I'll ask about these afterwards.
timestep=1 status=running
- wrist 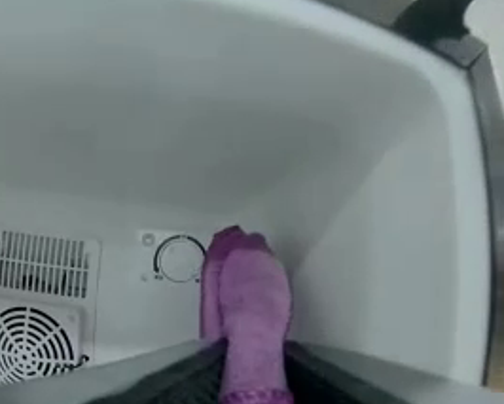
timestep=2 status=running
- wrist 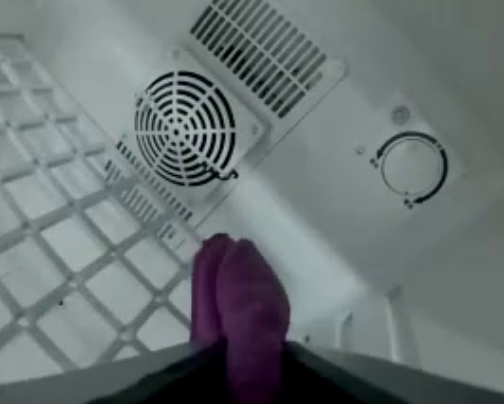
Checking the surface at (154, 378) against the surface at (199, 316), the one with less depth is the surface at (154, 378).
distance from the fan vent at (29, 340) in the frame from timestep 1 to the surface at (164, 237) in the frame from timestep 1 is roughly 13.5 cm
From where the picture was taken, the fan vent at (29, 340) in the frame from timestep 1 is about 17.3 cm away.
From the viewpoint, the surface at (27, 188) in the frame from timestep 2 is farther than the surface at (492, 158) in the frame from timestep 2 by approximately 13.6 cm.
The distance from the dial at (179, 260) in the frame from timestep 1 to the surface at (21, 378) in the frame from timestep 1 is 16.0 cm.
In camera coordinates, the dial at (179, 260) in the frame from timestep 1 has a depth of 20.4 cm.
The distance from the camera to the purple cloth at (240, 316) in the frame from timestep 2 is 10.3 cm.
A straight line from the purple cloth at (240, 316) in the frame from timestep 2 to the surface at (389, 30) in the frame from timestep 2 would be 15.5 cm long.
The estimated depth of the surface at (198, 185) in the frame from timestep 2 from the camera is 18.7 cm.
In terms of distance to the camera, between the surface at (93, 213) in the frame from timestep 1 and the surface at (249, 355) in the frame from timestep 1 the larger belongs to the surface at (93, 213) in the frame from timestep 1.
